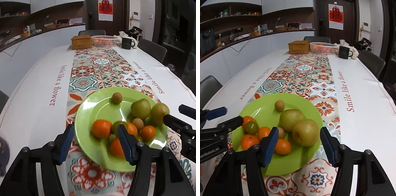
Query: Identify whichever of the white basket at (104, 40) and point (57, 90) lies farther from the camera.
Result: The white basket at (104, 40)
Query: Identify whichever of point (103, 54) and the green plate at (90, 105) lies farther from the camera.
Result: Point (103, 54)
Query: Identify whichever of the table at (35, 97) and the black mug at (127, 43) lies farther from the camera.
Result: The black mug
